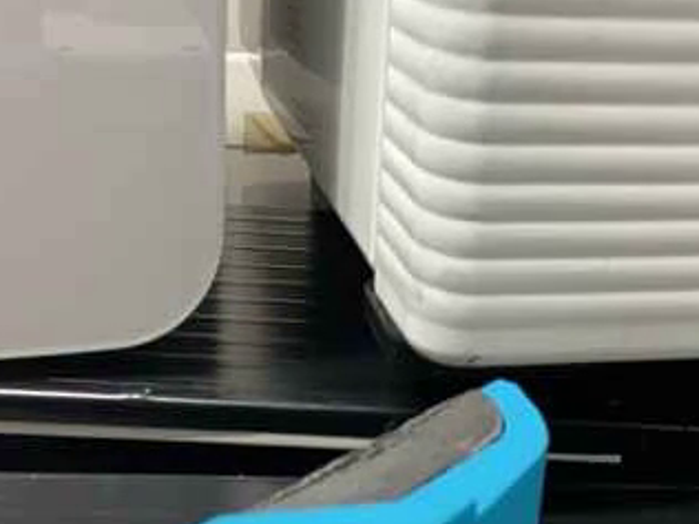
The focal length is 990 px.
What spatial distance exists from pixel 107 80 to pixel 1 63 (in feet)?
0.08

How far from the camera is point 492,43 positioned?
0.712 feet

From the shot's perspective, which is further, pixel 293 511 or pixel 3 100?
pixel 3 100

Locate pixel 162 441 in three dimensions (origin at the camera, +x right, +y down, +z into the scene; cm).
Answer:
(-5.5, 5.3, 29.3)

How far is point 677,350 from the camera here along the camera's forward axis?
0.842 feet

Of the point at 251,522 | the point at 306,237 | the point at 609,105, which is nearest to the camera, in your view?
the point at 251,522

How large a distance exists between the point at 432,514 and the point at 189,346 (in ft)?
0.74

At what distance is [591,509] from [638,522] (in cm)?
1.2

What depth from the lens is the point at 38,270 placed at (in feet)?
0.93

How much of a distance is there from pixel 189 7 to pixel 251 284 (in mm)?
135

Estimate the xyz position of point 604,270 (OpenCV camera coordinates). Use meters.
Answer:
(0.063, 0.002, 0.244)

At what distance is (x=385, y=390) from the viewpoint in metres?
0.30

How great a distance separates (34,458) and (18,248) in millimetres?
64

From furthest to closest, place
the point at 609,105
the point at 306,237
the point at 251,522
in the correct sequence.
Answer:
1. the point at 306,237
2. the point at 609,105
3. the point at 251,522

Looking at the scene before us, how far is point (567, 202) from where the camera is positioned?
0.771 ft

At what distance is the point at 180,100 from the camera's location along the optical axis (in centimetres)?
26.9

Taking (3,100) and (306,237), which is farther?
(306,237)

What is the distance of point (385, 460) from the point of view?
0.378 ft

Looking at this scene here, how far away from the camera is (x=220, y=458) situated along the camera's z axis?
29.5cm

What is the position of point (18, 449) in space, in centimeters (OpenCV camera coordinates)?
(-9.7, 5.5, 29.5)

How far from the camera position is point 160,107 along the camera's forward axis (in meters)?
0.27

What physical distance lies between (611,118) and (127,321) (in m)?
0.15
